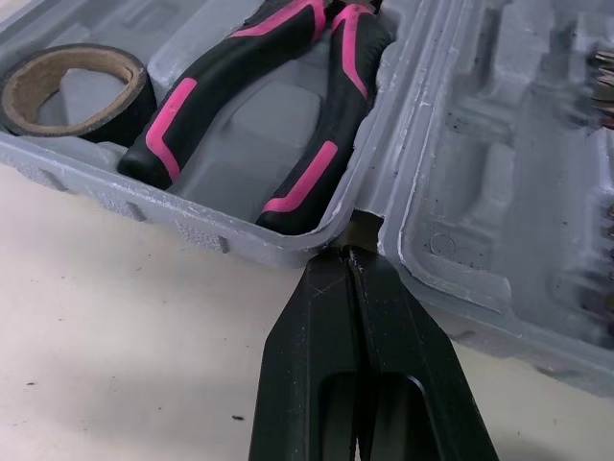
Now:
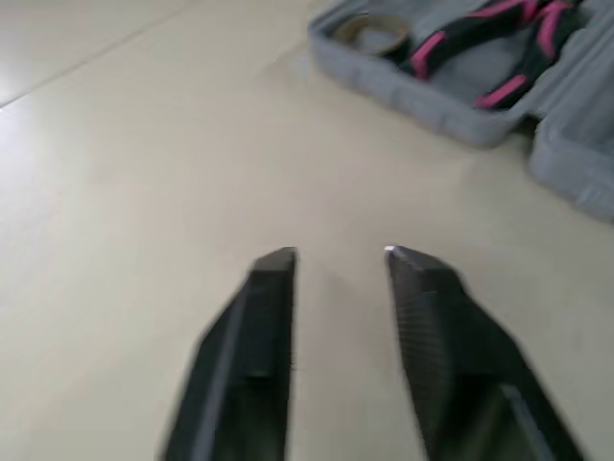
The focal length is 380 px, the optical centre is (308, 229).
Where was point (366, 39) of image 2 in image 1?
[72, 94]
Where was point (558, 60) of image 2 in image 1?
[376, 98]
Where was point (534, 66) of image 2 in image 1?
[346, 117]
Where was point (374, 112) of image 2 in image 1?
[107, 242]
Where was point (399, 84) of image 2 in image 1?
[129, 197]
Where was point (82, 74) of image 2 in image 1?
out of view
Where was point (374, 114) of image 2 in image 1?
[107, 246]
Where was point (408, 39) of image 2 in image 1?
[145, 86]
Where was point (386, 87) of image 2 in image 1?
[110, 200]
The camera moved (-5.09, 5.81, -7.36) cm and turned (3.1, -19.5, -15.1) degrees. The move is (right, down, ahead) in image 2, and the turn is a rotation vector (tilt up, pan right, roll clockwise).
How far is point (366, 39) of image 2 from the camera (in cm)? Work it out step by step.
In image 1: (72, 94)
Lens distortion: small
Corrected for the turn = (72, 94) rotated by (-3.1, 19.5, 15.1) degrees = (259, 98)
Shift in x = 259 - 366 = -107 px
Pixels from centre = 259 - 308 = -49 px
Depth = (focal length * move right - pixels from centre * move ahead) / shift = (380 * (-5.09) - (-49) * (-7.36)) / (-107) = (-1934.2 - 360.64) / (-107) = -2294.84 / (-107) = 21.4 cm
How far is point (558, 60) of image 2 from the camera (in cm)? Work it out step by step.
In image 1: (376, 98)
Lens distortion: small
Corrected for the turn = (376, 98) rotated by (-3.1, 19.5, 15.1) degrees = (556, 147)
Shift in y = 147 - 60 = 87 px
Pixels from centre = 147 - 229 = -82 px
Depth = (focal length * move down - pixels from centre * move ahead) / shift = (380 * 5.81 - (-82) * (-7.36)) / 87 = (2207.8 - 603.52) / 87 = 1604.28 / 87 = 18.4 cm
